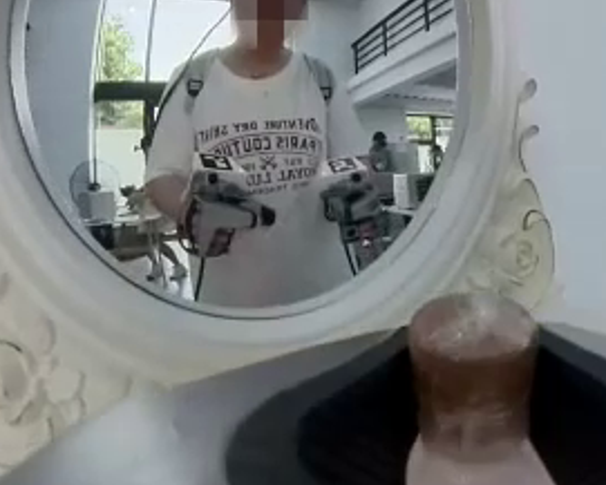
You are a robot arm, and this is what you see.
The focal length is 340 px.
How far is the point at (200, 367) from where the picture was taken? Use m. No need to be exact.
0.28 m.

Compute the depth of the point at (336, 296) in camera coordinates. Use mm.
331 mm.

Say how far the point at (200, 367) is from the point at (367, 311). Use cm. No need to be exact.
14 cm.

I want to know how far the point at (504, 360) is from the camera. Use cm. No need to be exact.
8 cm.

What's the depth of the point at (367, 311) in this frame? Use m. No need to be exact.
0.31 m.

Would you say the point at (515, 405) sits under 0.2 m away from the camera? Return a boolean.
True

